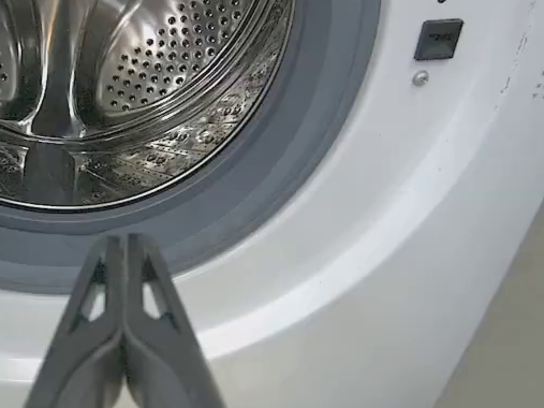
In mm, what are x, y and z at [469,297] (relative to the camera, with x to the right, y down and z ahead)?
(144, 72, 440)

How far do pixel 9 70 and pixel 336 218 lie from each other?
1.529 ft

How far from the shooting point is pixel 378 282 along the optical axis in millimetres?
401

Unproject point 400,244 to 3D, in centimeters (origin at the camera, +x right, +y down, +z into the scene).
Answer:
(8.3, 2.8, 38.3)

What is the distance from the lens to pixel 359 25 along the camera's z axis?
299 millimetres

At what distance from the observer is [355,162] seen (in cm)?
35.9

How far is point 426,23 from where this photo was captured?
313mm

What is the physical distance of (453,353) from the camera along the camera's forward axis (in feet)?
1.596

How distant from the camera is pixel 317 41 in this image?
12.27 inches

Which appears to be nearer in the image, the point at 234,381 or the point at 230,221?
the point at 230,221

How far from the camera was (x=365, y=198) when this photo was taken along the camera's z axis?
0.376 m

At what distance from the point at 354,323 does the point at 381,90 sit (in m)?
0.183

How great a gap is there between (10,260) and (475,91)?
0.310 metres

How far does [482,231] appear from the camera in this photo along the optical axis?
1.302 ft

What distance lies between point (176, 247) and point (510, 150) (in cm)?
21.4

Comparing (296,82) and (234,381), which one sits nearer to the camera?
(296,82)

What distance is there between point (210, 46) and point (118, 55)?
0.118m

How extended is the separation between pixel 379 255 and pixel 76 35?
1.491 ft

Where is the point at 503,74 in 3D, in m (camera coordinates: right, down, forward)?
(0.124, -0.071, 0.330)

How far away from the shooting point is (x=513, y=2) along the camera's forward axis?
1.018 feet
